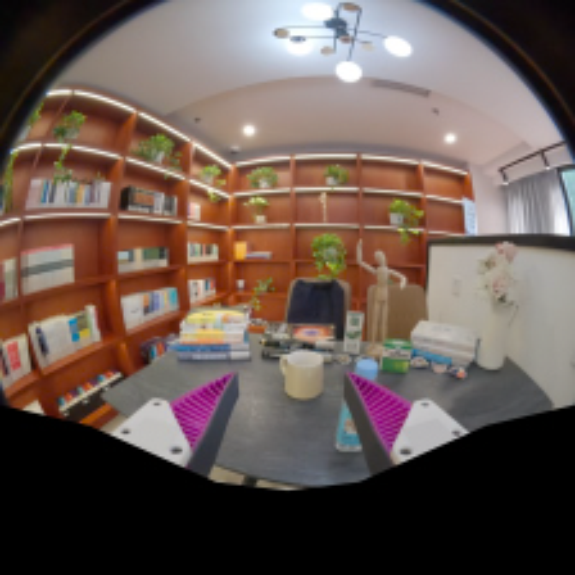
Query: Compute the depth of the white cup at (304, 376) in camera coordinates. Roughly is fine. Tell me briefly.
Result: The white cup at (304, 376) has a depth from the camera of 44 centimetres.
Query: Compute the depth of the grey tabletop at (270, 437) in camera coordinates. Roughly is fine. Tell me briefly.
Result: The grey tabletop at (270, 437) has a depth from the camera of 33 centimetres.
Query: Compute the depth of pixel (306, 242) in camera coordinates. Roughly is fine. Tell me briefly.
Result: Pixel (306, 242) has a depth from the camera of 271 centimetres.
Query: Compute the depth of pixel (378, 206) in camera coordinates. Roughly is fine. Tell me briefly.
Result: Pixel (378, 206) has a depth from the camera of 243 centimetres.
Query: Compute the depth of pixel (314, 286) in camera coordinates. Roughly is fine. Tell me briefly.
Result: Pixel (314, 286) has a depth from the camera of 133 centimetres.
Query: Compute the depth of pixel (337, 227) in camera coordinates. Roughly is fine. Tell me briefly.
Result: Pixel (337, 227) has a depth from the camera of 252 centimetres.
